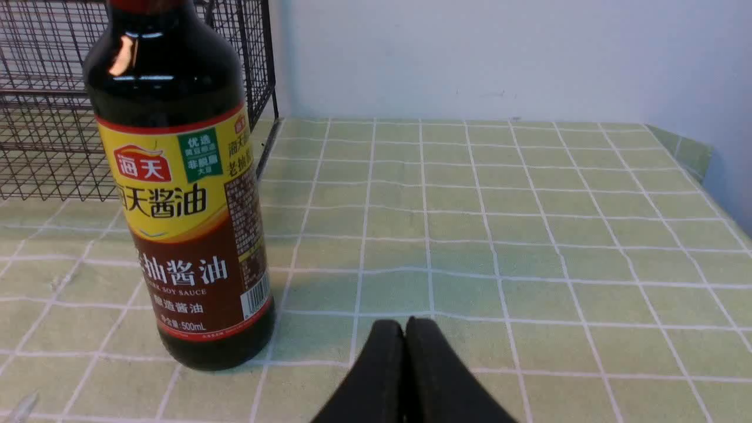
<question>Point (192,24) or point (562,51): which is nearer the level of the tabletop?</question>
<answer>It's point (562,51).</answer>
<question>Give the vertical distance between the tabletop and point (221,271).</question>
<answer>It's 76 millimeters up.</answer>
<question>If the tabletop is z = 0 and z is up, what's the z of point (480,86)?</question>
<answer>Its height is 37 millimeters.</answer>
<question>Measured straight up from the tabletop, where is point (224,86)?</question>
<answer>Its height is 166 millimeters.</answer>
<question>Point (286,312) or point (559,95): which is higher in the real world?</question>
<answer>Point (559,95) is higher.</answer>
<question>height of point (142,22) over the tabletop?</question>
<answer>Its height is 192 millimeters.</answer>
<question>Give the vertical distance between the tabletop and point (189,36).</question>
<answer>It's 185 millimeters up.</answer>
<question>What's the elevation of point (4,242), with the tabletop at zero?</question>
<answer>Its height is 0 millimeters.</answer>
